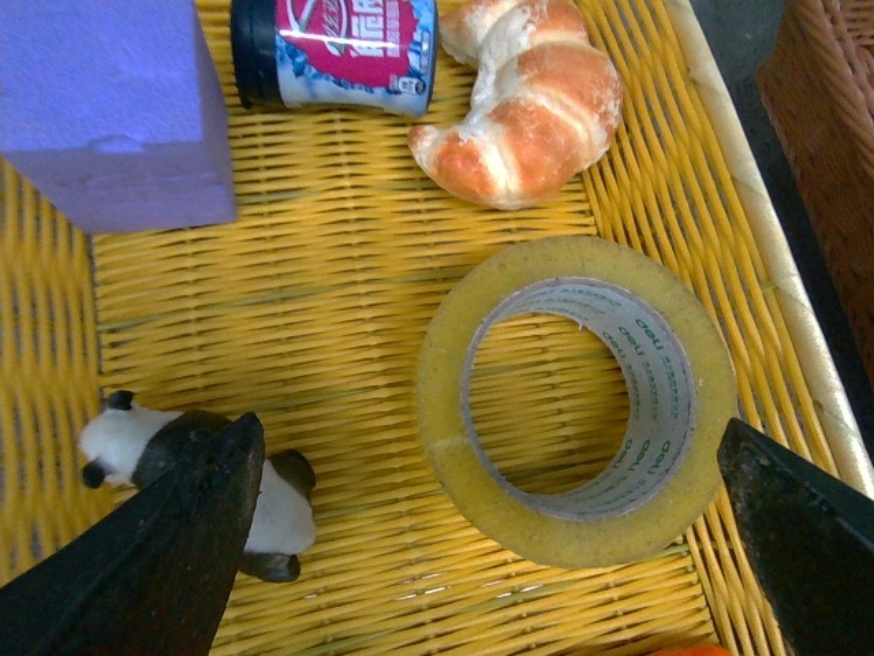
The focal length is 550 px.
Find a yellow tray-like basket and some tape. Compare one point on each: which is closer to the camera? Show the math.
Yellow tray-like basket: at (290, 313), depth ≈ 22.5 cm
Tape: at (623, 515), depth ≈ 17.5 cm
Comparison: 17.5 < 22.5
Closer to the camera: tape
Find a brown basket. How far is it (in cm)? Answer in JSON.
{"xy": [817, 74], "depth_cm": 23.5}
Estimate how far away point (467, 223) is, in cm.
24.4
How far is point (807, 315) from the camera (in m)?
0.189
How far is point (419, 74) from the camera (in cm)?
21.3
